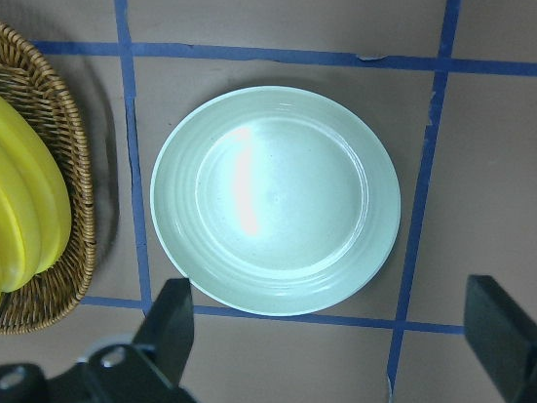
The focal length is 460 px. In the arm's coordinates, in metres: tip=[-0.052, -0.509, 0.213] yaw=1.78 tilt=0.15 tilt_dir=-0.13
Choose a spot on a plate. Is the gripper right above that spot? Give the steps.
Plate: at (275, 192)
Where the gripper would land: (328, 137)
Error right in the image ≈ -0.044 m
Error up in the image ≈ -0.047 m
Image right, in the arm's axes = (cos(yaw), sin(yaw)) = (cos(1.78), sin(1.78)) = (-0.208, 0.978)
Image up, in the arm's axes = (-sin(yaw), cos(yaw)) = (-0.978, -0.208)
Move = error right · image right + error up · image up = -0.044 · (-0.208, 0.978) + (-0.047) · (-0.978, -0.208) = (0.055, -0.033) m
New position = tip + move = (-0.052, -0.509) + (0.055, -0.033) = (0.003, -0.542) m
Length of the move = √(0.055² + (-0.033)²) = 0.064 m
Lined up (within 0.02 m)? 0.064 ≥ 0.02, so no
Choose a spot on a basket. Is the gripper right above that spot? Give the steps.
Basket: at (11, 66)
Where the gripper would land: (328, 137)
Error right in the image ≈ -0.242 m
Error up in the image ≈ 0.056 m
Image right, in the arm's axes = (cos(yaw), sin(yaw)) = (cos(1.78), sin(1.78)) = (-0.208, 0.978)
Image up, in the arm's axes = (-sin(yaw), cos(yaw)) = (-0.978, -0.208)
Move = error right · image right + error up · image up = -0.242 · (-0.208, 0.978) + 0.056 · (-0.978, -0.208) = (-0.004, -0.248) m
New position = tip + move = (-0.052, -0.509) + (-0.004, -0.248) = (-0.056, -0.757) m
Length of the move = √((-0.004)² + (-0.248)²) = 0.248 m
Lined up (within 0.02 m)? 0.248 ≥ 0.02, so no
